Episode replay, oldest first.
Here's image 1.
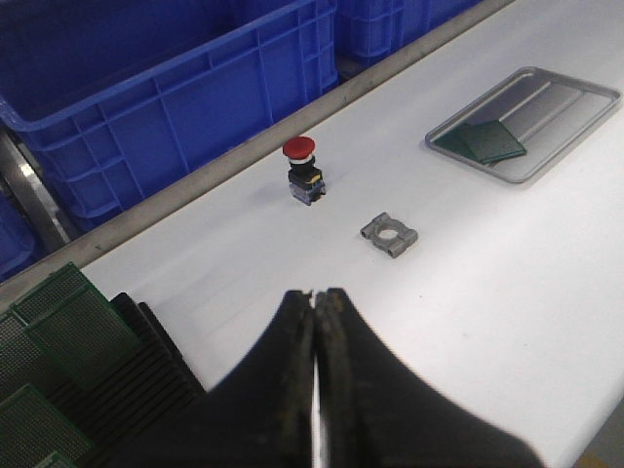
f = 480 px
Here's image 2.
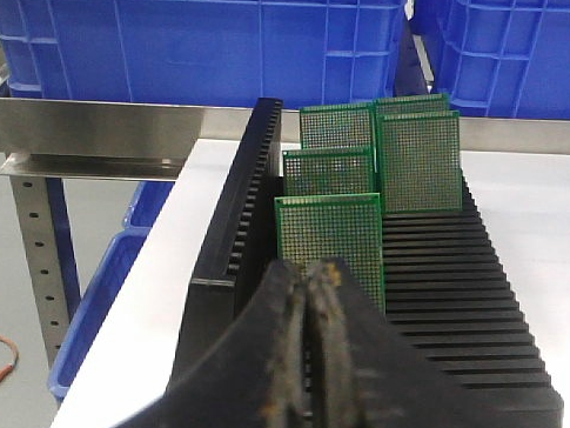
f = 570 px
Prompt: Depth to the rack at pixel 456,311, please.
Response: 34.6 cm

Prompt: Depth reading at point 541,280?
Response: 42.2 cm

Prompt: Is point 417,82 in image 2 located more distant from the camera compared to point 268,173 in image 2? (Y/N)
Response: Y

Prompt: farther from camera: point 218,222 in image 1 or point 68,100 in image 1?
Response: point 68,100 in image 1

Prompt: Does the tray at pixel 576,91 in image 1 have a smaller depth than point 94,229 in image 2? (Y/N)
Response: Y

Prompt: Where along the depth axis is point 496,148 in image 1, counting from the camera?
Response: 60.3 cm

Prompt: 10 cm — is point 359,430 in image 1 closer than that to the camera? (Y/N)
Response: Y

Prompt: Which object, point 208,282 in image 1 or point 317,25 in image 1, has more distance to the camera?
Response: point 317,25 in image 1

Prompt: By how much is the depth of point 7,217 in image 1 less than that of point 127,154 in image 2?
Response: 13.3 cm

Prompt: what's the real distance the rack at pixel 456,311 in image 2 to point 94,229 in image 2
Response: 158.4 cm

